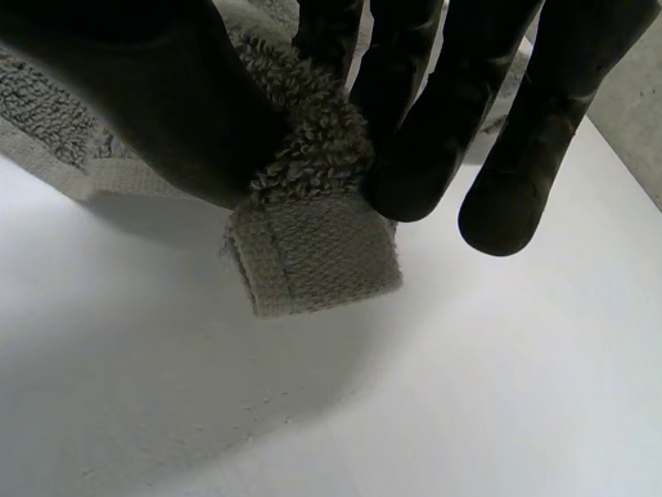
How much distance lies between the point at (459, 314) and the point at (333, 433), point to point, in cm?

~9.4 cm

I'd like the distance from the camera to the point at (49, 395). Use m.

~0.116 m

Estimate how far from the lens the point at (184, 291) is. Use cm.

~15.1 cm

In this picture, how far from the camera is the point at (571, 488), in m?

~0.203 m

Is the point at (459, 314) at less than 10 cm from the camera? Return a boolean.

false

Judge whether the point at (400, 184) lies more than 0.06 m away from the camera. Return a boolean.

true

